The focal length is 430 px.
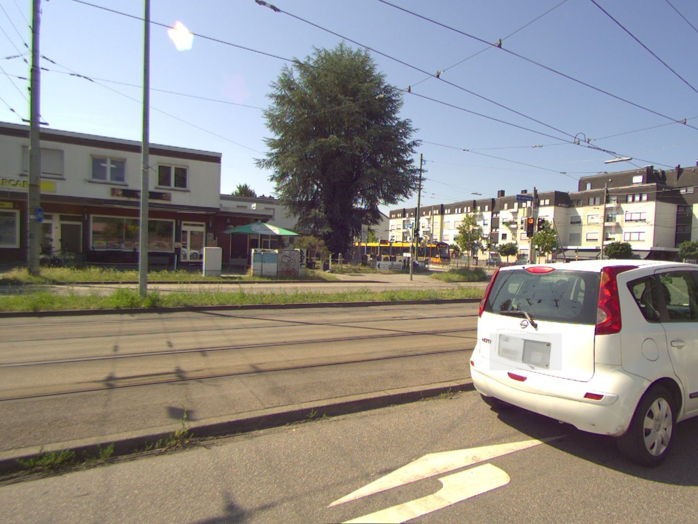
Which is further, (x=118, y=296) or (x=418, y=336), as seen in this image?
(x=118, y=296)

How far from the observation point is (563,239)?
71797 mm

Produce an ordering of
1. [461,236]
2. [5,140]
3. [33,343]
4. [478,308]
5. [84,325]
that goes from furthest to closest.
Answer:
[461,236], [5,140], [84,325], [33,343], [478,308]

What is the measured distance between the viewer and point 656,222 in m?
60.5

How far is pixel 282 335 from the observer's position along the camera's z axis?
24.7 ft

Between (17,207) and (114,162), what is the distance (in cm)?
536

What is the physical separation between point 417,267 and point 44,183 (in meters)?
24.3

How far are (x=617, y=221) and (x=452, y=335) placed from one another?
6856 centimetres

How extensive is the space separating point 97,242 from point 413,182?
86.2ft

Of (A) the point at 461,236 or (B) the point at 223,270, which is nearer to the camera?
(B) the point at 223,270

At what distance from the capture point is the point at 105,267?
22.0 m

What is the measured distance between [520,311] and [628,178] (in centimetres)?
7582

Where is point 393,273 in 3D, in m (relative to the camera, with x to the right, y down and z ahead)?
(2.97, 0.72, 28.19)

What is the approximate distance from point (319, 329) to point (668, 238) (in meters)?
72.9

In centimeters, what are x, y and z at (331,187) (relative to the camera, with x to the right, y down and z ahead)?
(-154, -658, 3960)

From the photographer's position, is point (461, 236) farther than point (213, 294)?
Yes

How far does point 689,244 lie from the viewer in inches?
2193

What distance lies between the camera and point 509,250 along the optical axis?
74.2m

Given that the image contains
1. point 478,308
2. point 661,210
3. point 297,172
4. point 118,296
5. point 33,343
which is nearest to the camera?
point 478,308

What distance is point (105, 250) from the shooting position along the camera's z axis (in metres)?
26.4

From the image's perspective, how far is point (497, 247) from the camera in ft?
248

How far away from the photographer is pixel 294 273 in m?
23.3

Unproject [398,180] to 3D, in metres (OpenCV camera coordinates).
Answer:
(4.27, -6.72, 36.75)
